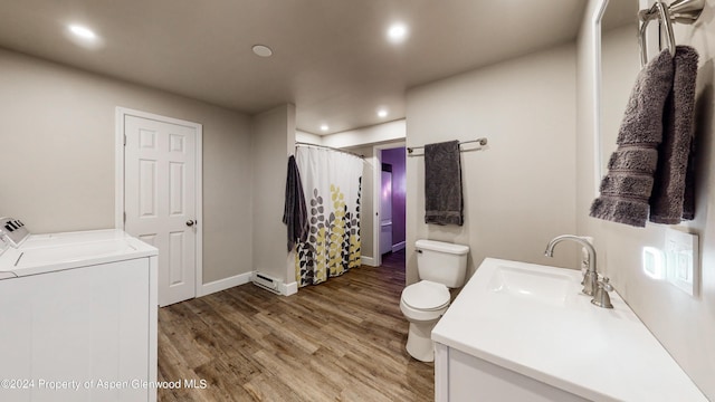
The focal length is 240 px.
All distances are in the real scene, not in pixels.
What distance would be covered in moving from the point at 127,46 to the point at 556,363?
9.61 ft

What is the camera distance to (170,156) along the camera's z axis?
102 inches

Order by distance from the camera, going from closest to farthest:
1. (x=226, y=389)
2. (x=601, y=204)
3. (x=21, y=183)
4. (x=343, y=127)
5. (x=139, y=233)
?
(x=601, y=204)
(x=226, y=389)
(x=21, y=183)
(x=139, y=233)
(x=343, y=127)

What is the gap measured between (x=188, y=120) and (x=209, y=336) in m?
2.23

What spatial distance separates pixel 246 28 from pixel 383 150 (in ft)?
10.1

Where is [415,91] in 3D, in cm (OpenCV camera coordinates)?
(57, -108, 240)

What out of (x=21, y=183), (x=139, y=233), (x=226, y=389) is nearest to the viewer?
(x=226, y=389)

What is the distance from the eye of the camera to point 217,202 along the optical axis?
297cm

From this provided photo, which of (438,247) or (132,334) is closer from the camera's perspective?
(132,334)

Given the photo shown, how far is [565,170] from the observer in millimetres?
1698

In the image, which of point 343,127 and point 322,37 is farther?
point 343,127

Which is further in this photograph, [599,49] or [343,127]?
[343,127]

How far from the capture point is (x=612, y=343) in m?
0.69

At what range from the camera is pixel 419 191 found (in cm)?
234

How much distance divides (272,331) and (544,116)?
2.75 m

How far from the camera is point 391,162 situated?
5055 mm

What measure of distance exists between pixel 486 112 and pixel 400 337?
6.49ft

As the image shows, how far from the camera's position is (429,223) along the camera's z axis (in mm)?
2268

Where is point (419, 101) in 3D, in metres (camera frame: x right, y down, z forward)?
(0.60, -0.97, 2.37)

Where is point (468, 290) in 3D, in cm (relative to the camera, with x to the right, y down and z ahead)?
(48, 39, 106)

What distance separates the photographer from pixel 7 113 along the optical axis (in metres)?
1.80

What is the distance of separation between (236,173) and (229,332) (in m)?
1.87

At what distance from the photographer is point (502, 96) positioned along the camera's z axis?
6.34ft
